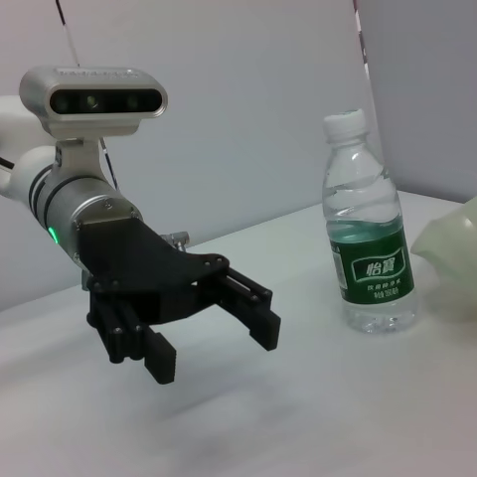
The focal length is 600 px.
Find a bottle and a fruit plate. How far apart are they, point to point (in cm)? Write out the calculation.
Bottle: at (361, 201), depth ≈ 45.6 cm
Fruit plate: at (464, 243), depth ≈ 53.7 cm
Offset in the image plane ≈ 11.4 cm
Depth offset = 53.7 − 45.6 = 8.1 cm
Straight-line distance = √(offset in the image plane² + depth offset²) = √(11.4² + 8.1²) = 14.0 cm
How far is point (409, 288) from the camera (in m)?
0.482
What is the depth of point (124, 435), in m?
0.443
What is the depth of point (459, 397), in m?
0.388
